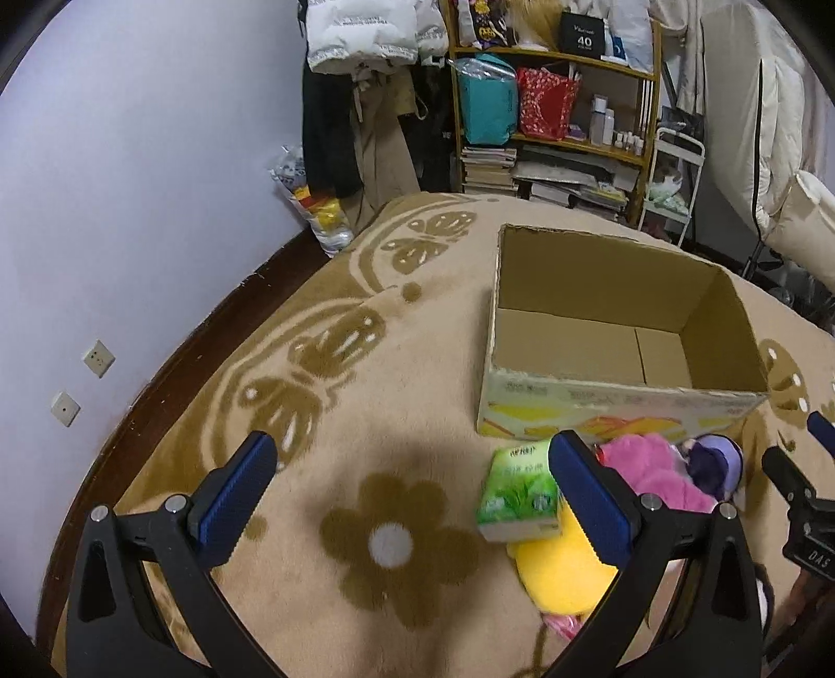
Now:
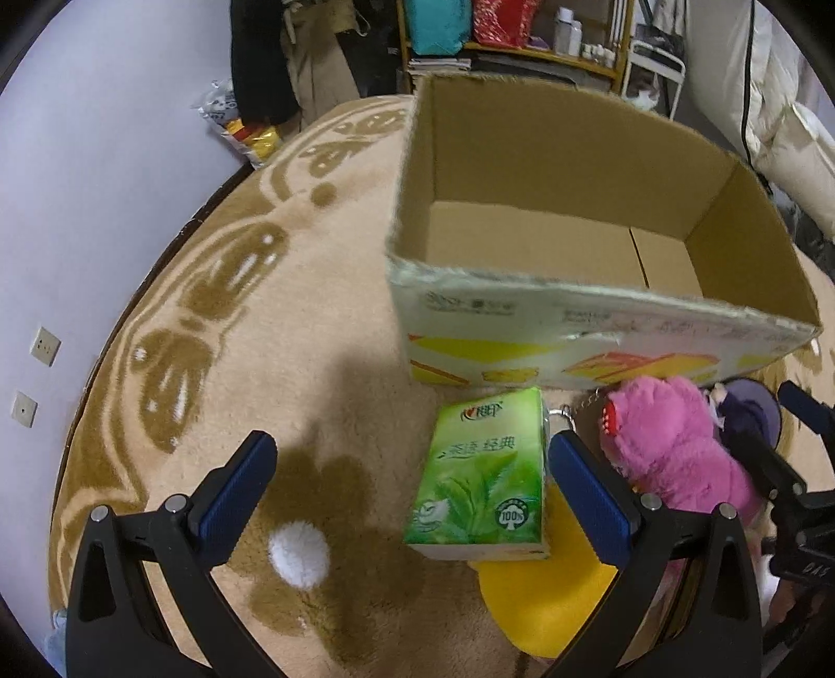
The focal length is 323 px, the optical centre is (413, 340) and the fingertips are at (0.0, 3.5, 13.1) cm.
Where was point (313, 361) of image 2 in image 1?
[409, 415]
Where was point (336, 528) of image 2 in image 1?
[419, 528]
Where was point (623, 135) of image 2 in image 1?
[633, 264]
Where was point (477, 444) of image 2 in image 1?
[520, 468]
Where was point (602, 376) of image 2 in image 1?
[599, 433]
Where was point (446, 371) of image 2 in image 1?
[503, 426]
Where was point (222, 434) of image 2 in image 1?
[332, 462]
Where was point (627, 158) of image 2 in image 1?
[634, 280]
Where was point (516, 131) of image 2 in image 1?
[556, 264]
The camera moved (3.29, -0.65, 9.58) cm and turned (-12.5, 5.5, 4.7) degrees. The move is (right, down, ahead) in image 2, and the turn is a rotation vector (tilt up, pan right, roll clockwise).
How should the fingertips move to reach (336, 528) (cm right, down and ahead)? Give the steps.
Match in image 1: (419, 528)
Lens distortion: large, but it has little effect on this depth
Without the rotation = (419, 528) rotated by (12.5, -5.5, -4.7) degrees = (400, 443)
Parallax in y = 443 - 528 = -85 px
Pixels from centre = 443 - 340 = 103 px
Depth = (focal length · move down - pixels from centre · move ahead) / parallax = (323 · (-0.65) - 103 · 9.58) / (-85) = (-209.95 - 986.74) / (-85) = -1196.69 / (-85) = 14.1 cm
Right of the camera ≈ -3.9 cm
Down from the camera ≈ 9.6 cm
Offset = (right, down, depth) - fingertips = (-3.9, 9.6, 14.1) - (0.0, 3.5, 13.1) = (-3.9, 6.1, 1.0) cm
Between the fingers? no
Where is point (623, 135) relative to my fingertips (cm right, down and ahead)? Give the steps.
Match in image 1: (633, 264)
Lens distortion: too large to triangulate
Depth by eye ≈ 14.2 cm
Right of the camera ≈ 13.6 cm
Down from the camera ≈ -13.2 cm
Offset = (right, down, depth) - fingertips = (13.6, -13.2, 14.2) - (0.0, 3.5, 13.1) = (13.6, -16.7, 1.1) cm
Between the fingers? no
